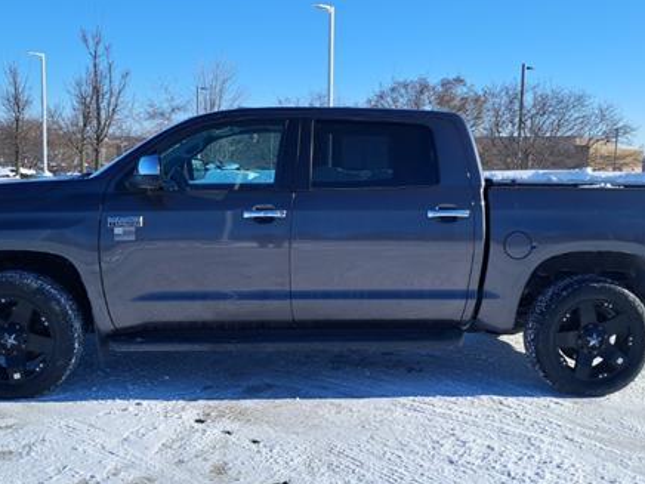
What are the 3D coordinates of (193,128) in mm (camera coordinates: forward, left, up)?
(4466, 858, 754)

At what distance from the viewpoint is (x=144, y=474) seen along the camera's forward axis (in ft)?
11.0

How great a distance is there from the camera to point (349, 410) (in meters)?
4.15

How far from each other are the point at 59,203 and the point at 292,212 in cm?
150

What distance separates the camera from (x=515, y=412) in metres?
4.14

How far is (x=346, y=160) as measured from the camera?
448cm

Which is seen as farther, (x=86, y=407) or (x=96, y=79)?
(x=96, y=79)

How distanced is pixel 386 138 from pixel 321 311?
1240mm

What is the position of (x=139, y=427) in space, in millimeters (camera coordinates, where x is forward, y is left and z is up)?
(3921, 1069, -1081)

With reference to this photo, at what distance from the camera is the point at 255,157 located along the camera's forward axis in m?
4.50

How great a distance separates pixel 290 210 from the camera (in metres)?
4.31

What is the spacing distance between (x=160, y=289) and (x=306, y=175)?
1203 millimetres

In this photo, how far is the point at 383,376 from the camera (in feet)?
15.6

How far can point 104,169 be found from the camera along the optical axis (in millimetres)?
4424

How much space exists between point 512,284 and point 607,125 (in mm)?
38586

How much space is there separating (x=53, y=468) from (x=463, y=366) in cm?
291

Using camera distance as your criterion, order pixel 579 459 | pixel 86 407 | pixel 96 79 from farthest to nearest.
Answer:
pixel 96 79, pixel 86 407, pixel 579 459

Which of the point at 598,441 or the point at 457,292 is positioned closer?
the point at 598,441

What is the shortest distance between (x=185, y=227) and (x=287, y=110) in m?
1.05

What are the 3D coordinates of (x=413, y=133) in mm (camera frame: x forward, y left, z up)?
(4533, -612, 726)

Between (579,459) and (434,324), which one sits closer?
(579,459)

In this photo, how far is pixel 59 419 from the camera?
404cm

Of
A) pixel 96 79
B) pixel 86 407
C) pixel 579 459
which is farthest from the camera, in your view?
pixel 96 79
